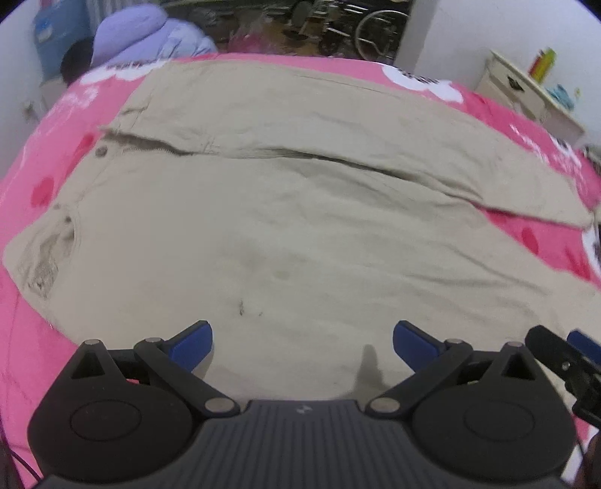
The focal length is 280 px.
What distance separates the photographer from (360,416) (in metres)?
0.055

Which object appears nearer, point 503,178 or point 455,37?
point 503,178

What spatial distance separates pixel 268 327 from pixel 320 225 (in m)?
0.098

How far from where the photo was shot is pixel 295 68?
0.378 m

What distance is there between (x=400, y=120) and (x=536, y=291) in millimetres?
289

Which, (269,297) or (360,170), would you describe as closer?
(269,297)

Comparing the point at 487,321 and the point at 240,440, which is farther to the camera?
the point at 487,321

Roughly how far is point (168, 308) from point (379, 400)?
0.546 ft

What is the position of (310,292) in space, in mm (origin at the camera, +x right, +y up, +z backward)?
(5, -29, -205)

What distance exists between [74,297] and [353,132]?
0.330 metres

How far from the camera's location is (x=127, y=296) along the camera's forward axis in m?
0.178

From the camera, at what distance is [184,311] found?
18.2 cm

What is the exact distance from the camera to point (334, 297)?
0.205m

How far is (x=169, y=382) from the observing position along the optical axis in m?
0.066

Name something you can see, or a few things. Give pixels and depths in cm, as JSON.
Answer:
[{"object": "round dull metal button", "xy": [100, 151], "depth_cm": 24.4}]

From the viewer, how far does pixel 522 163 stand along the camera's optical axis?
1.267 ft

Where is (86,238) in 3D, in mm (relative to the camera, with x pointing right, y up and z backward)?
(-195, 14, -195)

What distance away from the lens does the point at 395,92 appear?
392mm
